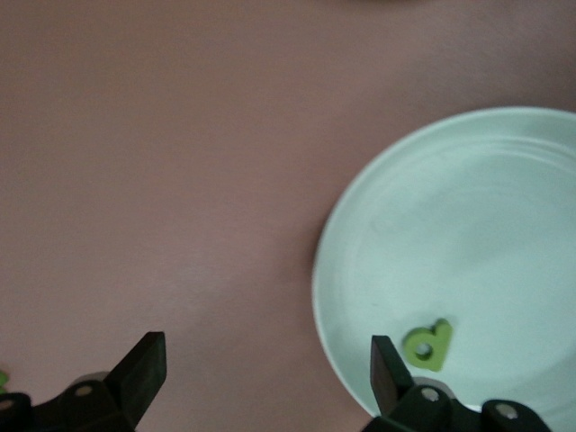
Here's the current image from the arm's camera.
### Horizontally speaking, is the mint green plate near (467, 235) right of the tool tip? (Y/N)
Y

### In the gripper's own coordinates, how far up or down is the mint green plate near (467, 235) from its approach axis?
Move the gripper 50 mm up.

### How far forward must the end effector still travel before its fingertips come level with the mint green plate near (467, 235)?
41 mm from the fingertips.

